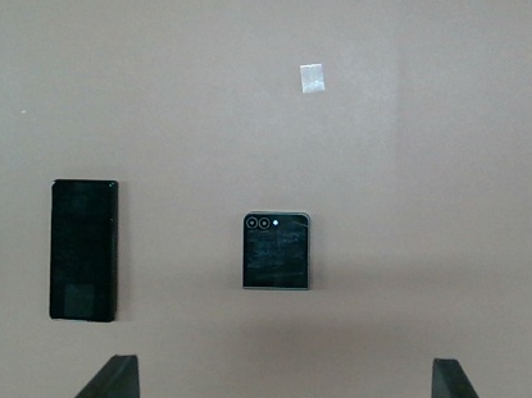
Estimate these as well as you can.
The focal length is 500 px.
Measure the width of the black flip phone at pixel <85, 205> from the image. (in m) approx. 0.074m
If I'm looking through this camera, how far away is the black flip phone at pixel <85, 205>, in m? approx. 0.547m
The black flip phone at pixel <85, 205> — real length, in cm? approx. 15.5cm
